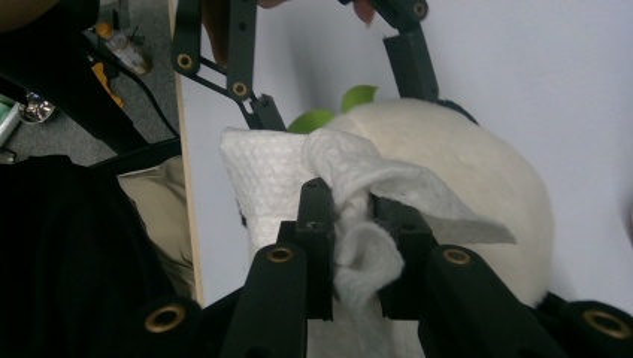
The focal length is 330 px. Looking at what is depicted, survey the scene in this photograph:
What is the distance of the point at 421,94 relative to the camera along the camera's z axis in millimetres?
157

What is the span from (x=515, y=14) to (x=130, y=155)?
51.5 centimetres

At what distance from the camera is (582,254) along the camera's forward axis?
0.21m

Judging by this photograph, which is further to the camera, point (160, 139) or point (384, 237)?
point (160, 139)

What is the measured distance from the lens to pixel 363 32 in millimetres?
277

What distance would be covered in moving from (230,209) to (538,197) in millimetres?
197

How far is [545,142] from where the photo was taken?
232 mm

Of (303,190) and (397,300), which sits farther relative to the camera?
(303,190)

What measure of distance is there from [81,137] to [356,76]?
45.37 inches

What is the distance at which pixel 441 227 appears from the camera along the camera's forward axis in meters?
0.09

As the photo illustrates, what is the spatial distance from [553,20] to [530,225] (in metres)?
0.24

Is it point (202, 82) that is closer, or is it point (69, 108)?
point (202, 82)

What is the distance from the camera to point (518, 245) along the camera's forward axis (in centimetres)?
9.4

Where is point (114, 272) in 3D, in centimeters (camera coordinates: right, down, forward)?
(-18.6, 8.6, 29.7)

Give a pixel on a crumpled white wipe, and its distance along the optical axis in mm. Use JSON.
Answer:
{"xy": [359, 217], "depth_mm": 94}

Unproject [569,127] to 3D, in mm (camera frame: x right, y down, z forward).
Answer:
(183, -37, 233)

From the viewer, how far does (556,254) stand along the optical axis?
211 millimetres

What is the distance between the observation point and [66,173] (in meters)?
0.34
